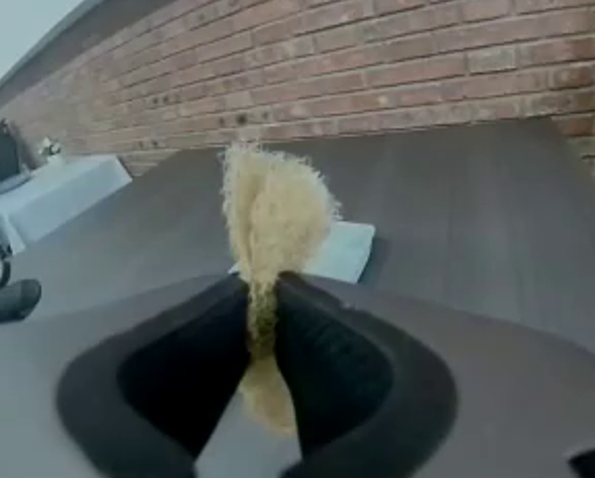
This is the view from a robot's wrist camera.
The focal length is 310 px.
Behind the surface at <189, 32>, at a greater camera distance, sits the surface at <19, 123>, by 115 cm.
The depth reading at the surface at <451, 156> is 60 cm.
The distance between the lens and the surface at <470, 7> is 50 cm.
